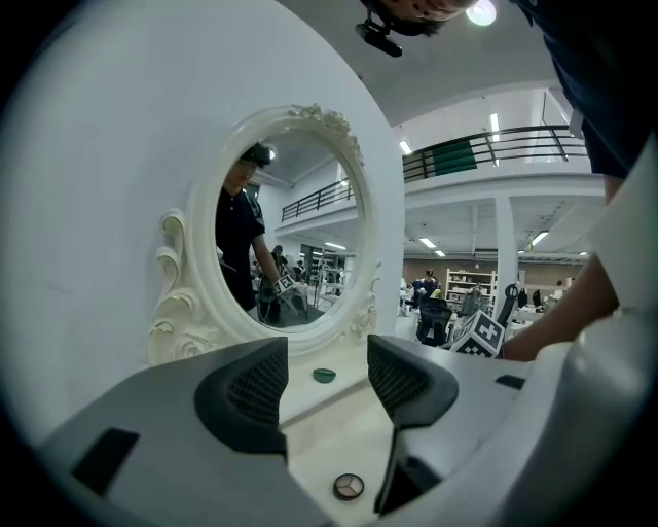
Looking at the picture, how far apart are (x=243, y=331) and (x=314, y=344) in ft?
0.616

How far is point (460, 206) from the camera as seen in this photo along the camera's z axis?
209.8cm

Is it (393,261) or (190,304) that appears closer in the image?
(190,304)

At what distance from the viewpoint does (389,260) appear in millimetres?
696

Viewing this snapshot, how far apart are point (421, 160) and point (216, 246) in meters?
3.813

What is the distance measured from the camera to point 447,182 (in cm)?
202.1

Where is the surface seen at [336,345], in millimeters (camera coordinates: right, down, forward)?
(33, 265, 454)

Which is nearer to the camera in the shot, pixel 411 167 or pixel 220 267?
pixel 220 267

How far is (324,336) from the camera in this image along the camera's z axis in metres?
0.397

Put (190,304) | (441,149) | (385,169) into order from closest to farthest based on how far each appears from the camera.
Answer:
1. (190,304)
2. (385,169)
3. (441,149)

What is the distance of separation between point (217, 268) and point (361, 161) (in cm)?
53.3

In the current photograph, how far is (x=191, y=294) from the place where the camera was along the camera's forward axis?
208 millimetres

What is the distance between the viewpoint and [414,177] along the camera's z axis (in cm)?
267.7

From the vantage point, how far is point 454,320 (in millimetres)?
2375

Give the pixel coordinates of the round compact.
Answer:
(348, 488)

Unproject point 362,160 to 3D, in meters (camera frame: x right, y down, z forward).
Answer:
(0.127, -0.354, 0.481)

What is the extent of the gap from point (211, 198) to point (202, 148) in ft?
0.394

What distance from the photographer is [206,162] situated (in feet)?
0.671
